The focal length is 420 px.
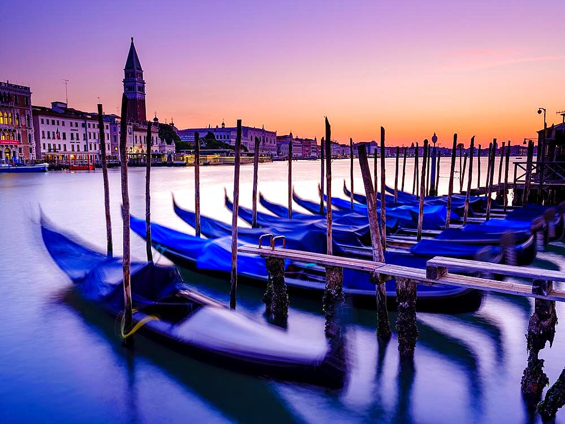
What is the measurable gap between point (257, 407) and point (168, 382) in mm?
1006

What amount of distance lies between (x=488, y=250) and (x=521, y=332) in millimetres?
1197

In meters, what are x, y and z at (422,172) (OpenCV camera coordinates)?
(3.02, -0.86, 9.09)

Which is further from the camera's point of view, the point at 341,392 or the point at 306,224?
the point at 306,224

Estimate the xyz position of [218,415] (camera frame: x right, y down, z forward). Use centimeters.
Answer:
(-54, 172, 358)

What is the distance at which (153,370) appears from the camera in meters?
4.26

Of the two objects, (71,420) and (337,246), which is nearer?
(71,420)

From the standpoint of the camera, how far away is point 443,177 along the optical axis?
4212cm

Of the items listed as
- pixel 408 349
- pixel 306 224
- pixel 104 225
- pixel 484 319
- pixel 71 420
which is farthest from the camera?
pixel 104 225

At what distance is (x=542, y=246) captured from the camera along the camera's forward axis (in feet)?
28.3

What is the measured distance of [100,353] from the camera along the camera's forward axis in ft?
15.4

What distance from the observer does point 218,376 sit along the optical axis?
401 cm

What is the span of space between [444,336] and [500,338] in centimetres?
67

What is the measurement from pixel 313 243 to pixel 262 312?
4.69 feet

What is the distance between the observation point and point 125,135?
16.1 ft

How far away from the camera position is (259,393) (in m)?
3.77

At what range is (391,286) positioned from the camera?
5.08m

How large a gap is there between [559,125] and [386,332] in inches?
499

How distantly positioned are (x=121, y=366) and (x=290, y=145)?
25.7 feet

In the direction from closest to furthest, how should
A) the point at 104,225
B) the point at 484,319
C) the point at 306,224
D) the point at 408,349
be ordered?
the point at 408,349, the point at 484,319, the point at 306,224, the point at 104,225

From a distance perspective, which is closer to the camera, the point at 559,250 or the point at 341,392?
the point at 341,392

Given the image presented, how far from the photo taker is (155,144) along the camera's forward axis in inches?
2525

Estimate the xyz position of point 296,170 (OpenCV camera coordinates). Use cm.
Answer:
(202, -605, 6150)
